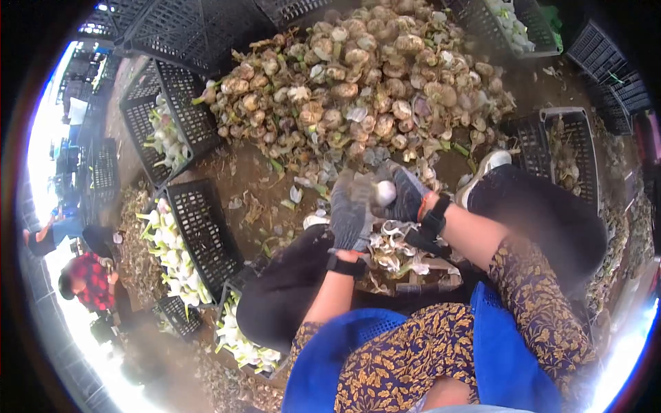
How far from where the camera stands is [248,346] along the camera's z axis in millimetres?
586

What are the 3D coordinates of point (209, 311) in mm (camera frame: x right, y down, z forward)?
(-782, 563, 939)

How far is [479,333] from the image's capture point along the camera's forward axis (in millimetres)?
173

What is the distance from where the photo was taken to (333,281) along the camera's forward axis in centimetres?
31.0

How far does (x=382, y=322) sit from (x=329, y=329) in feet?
0.34

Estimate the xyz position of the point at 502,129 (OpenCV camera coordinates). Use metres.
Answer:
(0.497, -0.265, 0.494)

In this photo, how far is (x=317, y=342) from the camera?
0.25 metres

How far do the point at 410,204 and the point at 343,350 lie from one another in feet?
0.88

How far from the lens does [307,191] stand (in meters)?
0.65

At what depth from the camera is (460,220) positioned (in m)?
0.30

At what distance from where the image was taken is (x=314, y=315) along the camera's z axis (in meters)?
0.30

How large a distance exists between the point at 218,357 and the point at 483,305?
5.445 feet

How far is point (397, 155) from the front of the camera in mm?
574

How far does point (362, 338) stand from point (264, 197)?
0.54 meters

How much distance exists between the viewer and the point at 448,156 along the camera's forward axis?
1.853ft

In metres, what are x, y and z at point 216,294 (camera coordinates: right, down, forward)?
(-0.454, 0.286, 0.606)

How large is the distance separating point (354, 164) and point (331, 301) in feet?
1.33

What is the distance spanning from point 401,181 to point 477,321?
255 mm
